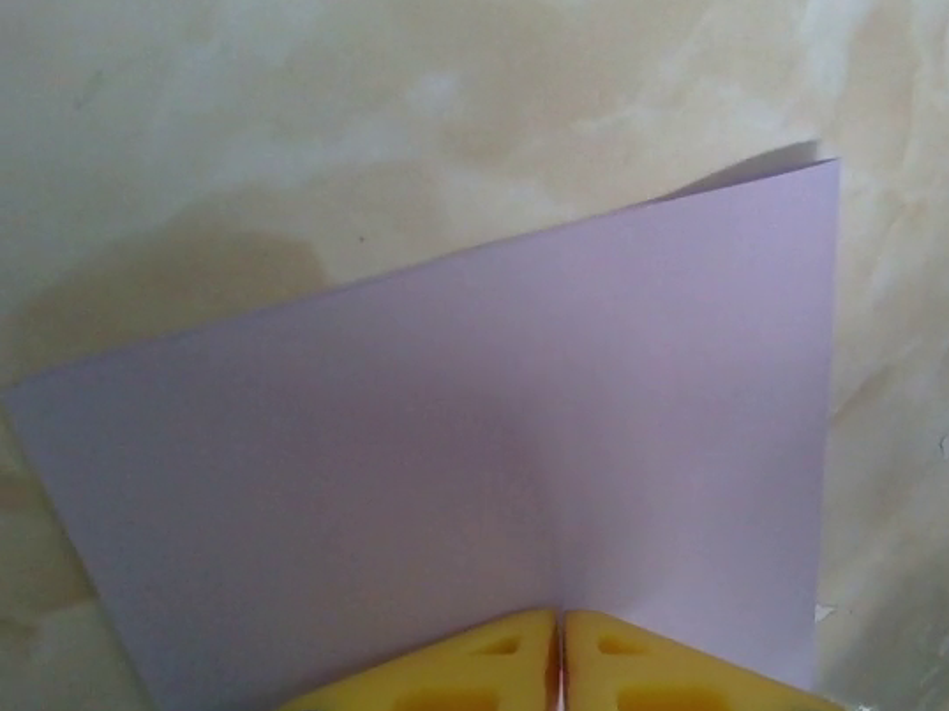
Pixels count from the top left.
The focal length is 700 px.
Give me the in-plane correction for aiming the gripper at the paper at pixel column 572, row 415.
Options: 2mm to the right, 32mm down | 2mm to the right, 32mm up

2mm to the right, 32mm up

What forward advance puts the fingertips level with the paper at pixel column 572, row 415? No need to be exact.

6mm

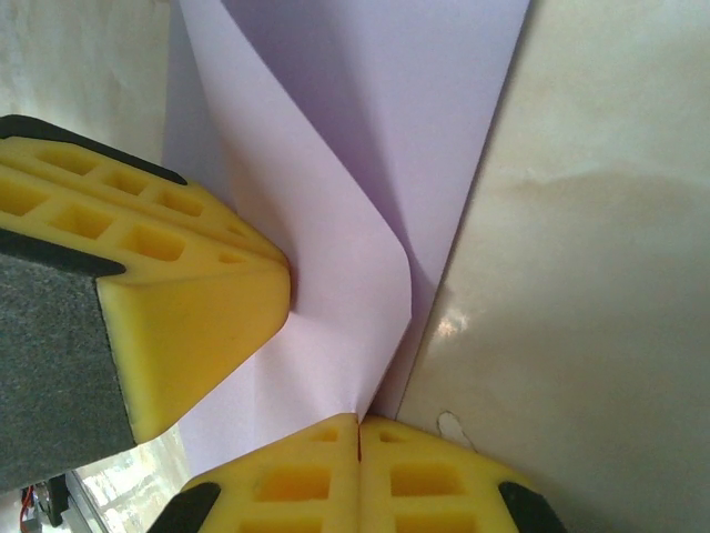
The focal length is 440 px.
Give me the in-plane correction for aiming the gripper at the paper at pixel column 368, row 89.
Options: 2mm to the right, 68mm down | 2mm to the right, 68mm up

2mm to the right, 68mm up

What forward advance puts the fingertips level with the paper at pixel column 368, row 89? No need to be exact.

14mm

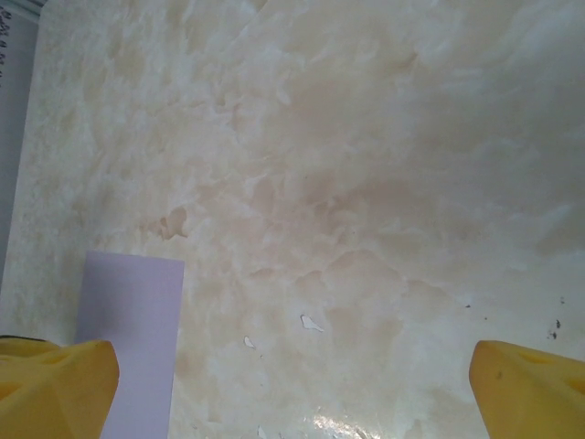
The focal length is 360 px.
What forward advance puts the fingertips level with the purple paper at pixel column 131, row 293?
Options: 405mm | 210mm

210mm

